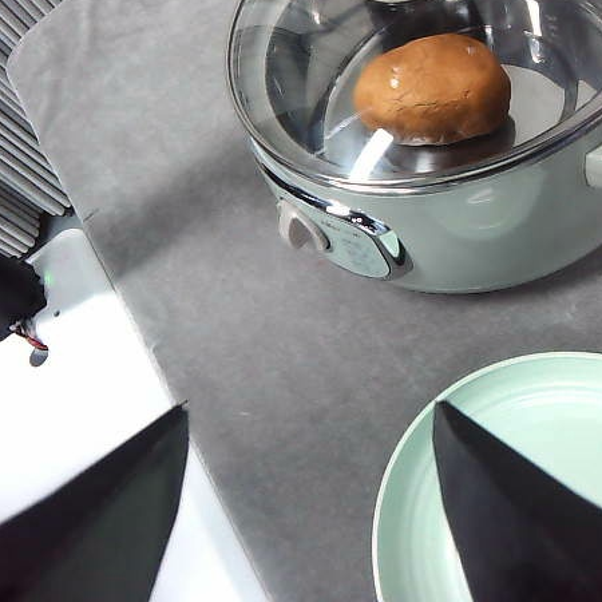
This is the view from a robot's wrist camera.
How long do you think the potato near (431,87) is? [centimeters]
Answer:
9.1 cm
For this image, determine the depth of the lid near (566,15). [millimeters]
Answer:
369 mm
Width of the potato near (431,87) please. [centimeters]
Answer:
6.0 cm
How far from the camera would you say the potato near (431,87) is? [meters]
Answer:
0.342 m
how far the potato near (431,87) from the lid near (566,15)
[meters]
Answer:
0.106 m
